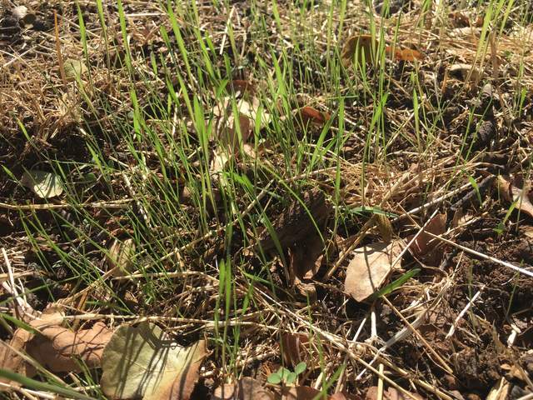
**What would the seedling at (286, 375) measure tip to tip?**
0.026m

